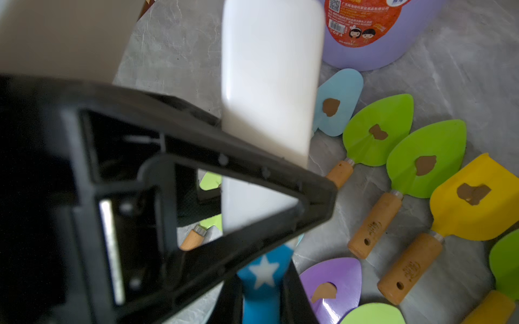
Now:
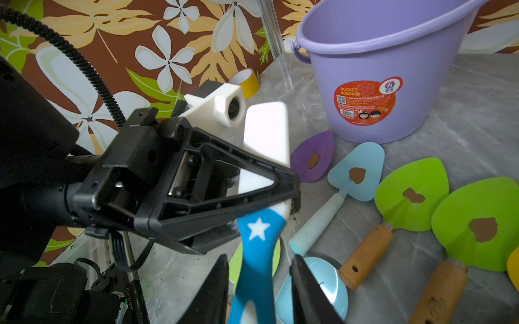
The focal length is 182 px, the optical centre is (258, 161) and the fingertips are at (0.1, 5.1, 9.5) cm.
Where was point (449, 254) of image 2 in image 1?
[393, 186]
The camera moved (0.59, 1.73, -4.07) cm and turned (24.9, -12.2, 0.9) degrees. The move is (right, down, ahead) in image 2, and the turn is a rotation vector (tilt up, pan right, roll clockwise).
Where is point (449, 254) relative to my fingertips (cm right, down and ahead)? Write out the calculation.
Same point in image 1: (393, 186)
Lens distortion: small
With the camera's turn undone = (393, 186) rotated by (-24.9, 12.2, -0.9) degrees = (507, 294)
Shift in x = 507 − 449 = 58 px
Pixels from centre = 507 − 258 = 249 px
Depth = (focal length × move right − pixels from centre × move ahead) / shift = (182 × 0.59 − 249 × (-4.07)) / 58 = (107.38 − (-1013.43)) / 58 = 1120.81 / 58 = 19.3 cm
Right of the camera ≈ 20.3 cm
Down from the camera ≈ 9.3 cm
From the fingertips = (right, down, depth) − fingertips = (20.3, 9.3, 19.3) − (0.1, 5.1, 9.5) = (20.2, 4.2, 9.8) cm
Would closing now pinch that exact spot? no
